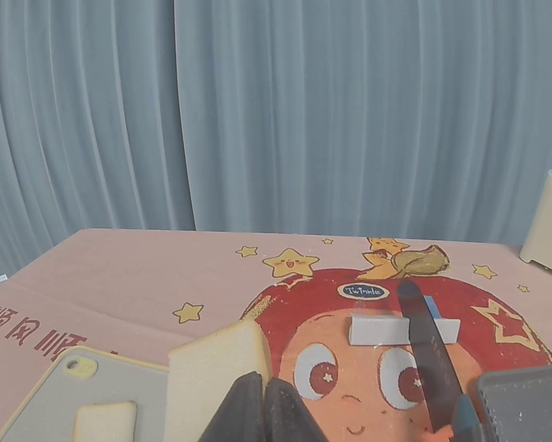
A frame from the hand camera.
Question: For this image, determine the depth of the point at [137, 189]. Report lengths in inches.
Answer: 40.7 inches or so.

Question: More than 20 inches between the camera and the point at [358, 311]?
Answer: No.

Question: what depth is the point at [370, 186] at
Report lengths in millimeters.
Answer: Roughly 908 millimeters from the viewpoint.

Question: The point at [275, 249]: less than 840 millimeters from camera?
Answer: Yes.

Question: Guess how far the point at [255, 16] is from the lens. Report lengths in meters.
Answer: Estimated at 0.749 meters.

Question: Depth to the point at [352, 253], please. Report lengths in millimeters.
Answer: 413 millimeters.

